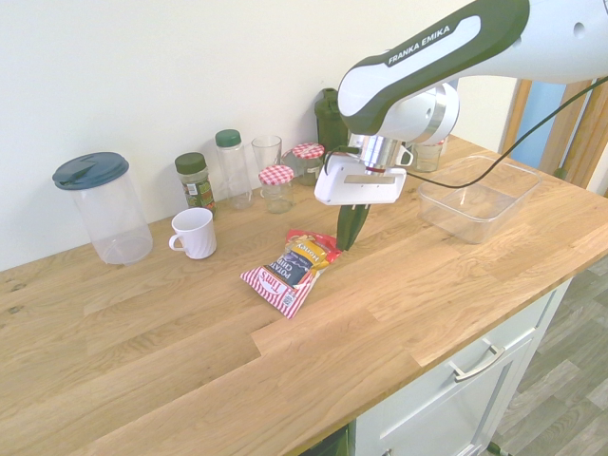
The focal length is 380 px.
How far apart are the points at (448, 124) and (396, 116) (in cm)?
9.1
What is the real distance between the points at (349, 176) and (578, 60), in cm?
33.9
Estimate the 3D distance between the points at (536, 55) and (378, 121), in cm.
18.2
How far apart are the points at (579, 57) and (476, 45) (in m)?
0.09
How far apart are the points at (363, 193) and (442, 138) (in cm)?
16.5
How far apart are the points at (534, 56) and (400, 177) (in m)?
0.36
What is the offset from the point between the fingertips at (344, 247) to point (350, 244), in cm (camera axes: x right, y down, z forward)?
1.1, -0.6, -0.2
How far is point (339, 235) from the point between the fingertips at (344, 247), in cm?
3.3
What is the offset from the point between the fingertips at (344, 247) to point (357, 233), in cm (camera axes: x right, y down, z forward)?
2.4, -2.7, -1.2
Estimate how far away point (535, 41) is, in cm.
33.4
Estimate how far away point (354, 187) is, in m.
0.64
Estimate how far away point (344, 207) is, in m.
0.67
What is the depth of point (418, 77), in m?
0.41
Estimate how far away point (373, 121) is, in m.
0.48
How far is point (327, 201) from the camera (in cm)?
61.1
